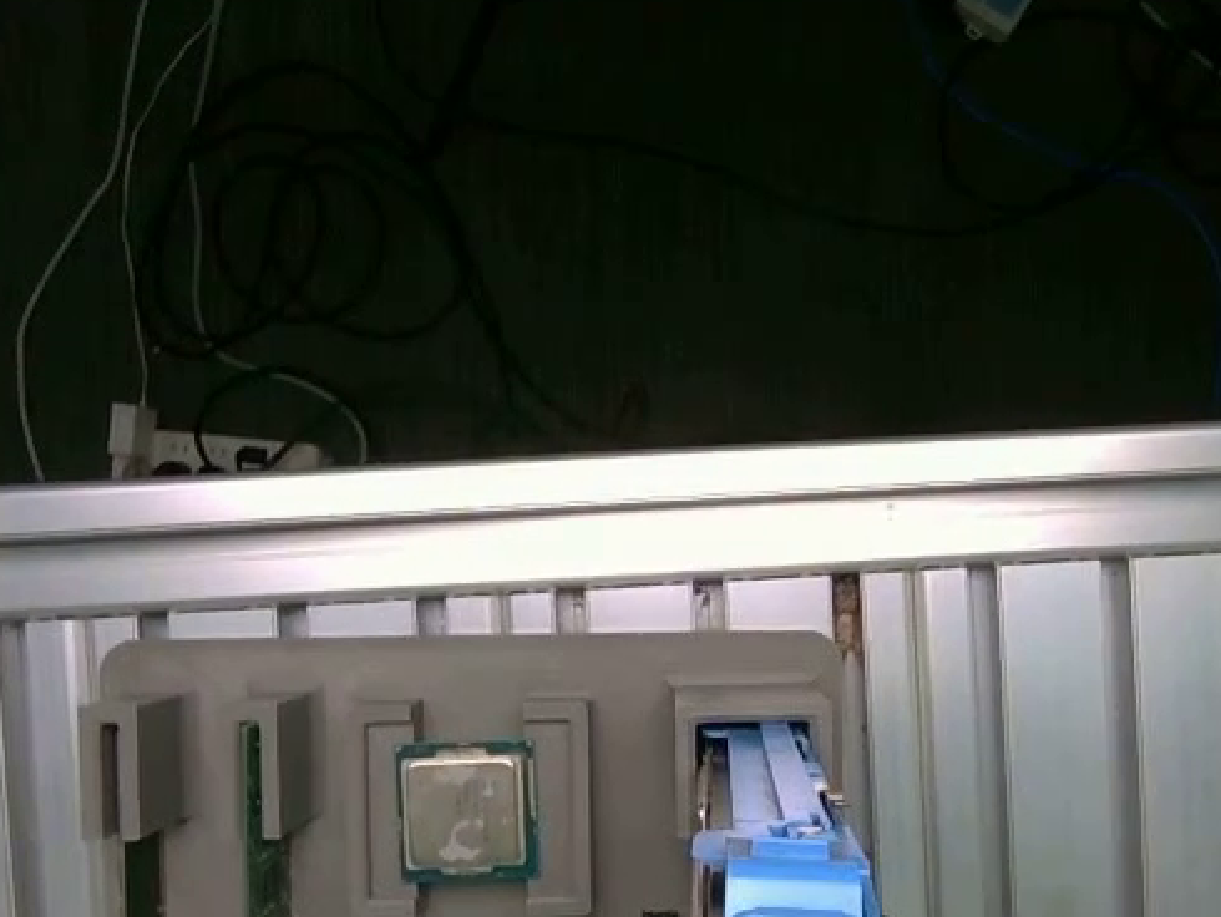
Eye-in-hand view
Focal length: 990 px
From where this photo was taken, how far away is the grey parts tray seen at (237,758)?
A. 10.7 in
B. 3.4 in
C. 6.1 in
A
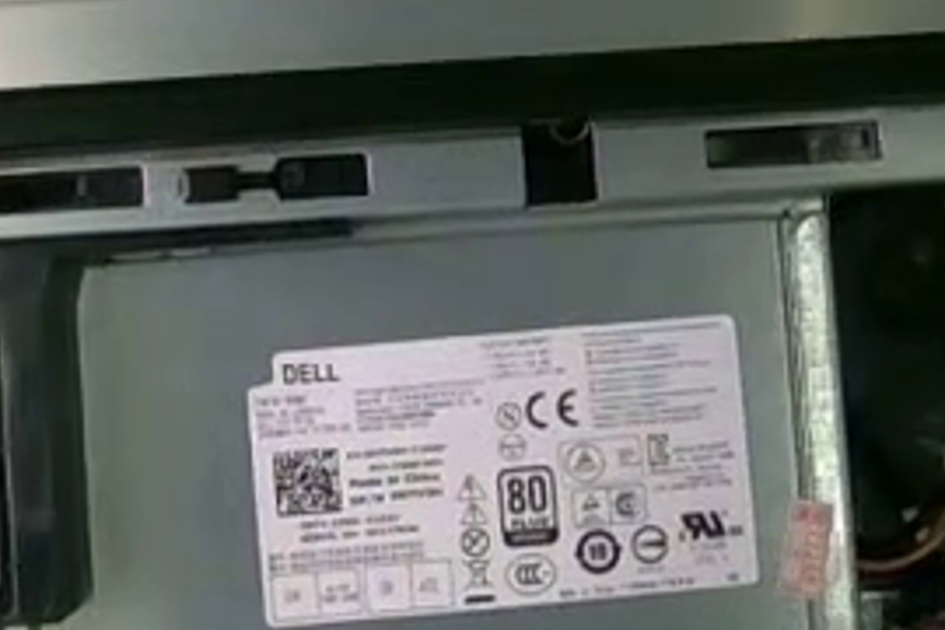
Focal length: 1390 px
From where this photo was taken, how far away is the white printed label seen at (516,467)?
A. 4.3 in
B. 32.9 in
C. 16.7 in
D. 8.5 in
D
